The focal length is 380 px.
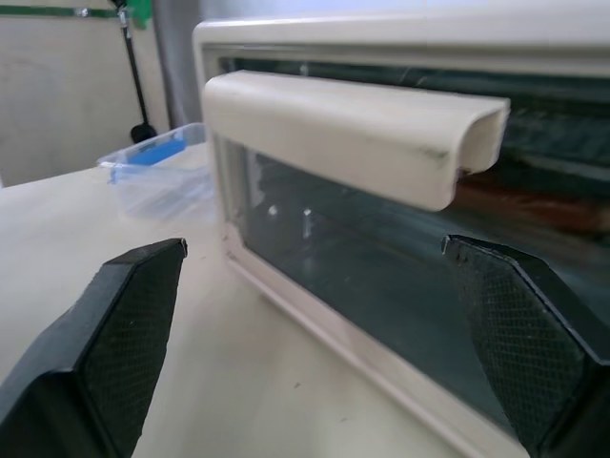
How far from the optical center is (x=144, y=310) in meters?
0.07

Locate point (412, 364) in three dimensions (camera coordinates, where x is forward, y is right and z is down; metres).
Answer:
(0.191, 0.058, 0.071)

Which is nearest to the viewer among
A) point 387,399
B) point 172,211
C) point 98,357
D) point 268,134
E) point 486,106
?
point 98,357

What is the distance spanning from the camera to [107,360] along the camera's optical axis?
6.1 cm

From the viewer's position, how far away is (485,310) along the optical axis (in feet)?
0.27

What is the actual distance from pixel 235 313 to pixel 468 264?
0.792 ft

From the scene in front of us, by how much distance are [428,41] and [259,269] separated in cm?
18.8

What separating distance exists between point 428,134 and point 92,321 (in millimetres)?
89

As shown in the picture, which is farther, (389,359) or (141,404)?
(389,359)

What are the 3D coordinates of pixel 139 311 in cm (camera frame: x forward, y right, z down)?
(7.2, -3.0, 1.6)

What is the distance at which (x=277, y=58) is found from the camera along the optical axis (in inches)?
7.83

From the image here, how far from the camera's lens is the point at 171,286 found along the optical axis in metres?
0.09

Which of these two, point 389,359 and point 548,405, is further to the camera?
point 389,359

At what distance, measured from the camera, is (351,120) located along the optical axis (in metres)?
0.12

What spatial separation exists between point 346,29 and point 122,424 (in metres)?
0.15

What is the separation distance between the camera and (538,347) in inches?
2.56

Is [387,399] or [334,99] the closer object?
[334,99]

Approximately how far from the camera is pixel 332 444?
198mm

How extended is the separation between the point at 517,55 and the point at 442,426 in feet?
0.53

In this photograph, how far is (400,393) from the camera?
19.5 centimetres

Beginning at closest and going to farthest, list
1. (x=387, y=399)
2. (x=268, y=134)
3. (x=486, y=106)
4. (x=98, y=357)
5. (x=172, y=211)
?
1. (x=98, y=357)
2. (x=486, y=106)
3. (x=268, y=134)
4. (x=387, y=399)
5. (x=172, y=211)

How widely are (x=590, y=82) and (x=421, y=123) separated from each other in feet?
0.17

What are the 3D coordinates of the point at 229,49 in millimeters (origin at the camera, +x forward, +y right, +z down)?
(222, -41, -104)
